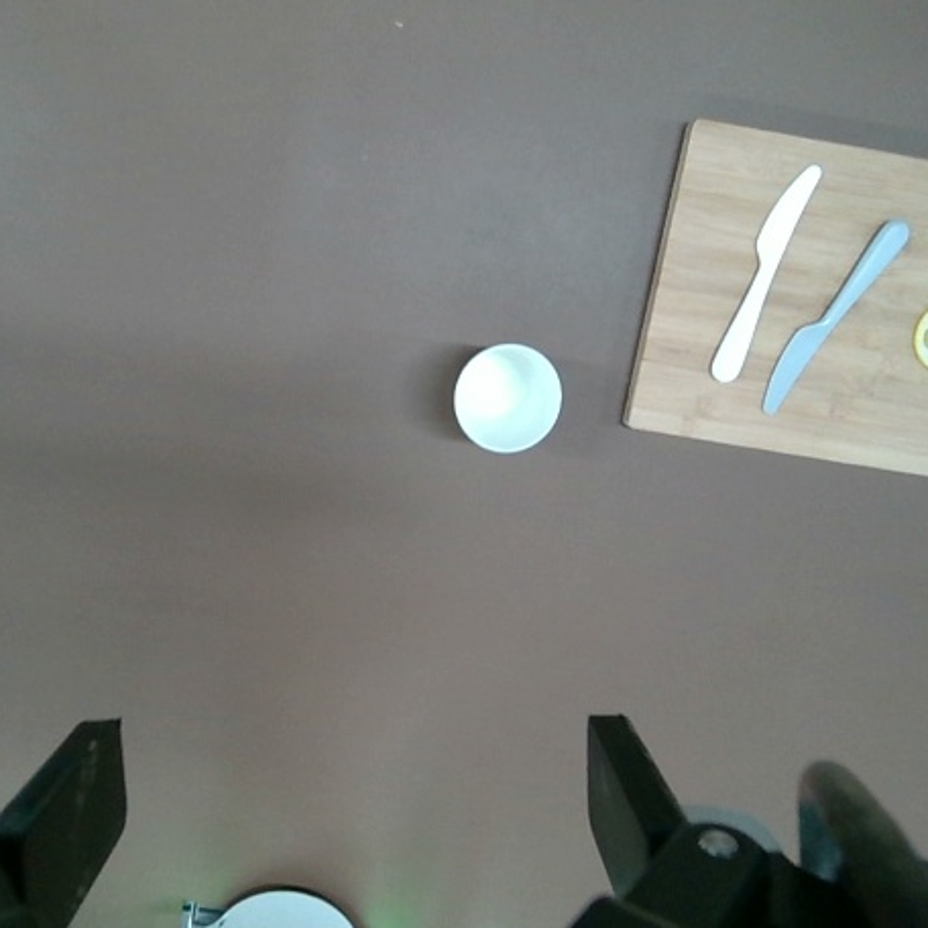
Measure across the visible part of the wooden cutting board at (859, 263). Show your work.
Real size: about 23.8 cm
Edges: (824, 458), (879, 153)
Apparent size = sqrt((879 - 824)^2 + (458 - 153)^2) = 310 px
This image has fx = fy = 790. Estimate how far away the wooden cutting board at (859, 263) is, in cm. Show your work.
Depth = focal length * real size / apparent size = 790 * 23.8 / 310 = 60.7 cm
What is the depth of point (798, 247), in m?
0.60
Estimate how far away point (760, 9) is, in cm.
58.1
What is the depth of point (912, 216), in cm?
60.1
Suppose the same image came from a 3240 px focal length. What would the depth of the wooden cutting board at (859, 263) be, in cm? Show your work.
Depth = focal length * real size / apparent size = 3240 * 23.8 / 310 = 248.7 cm
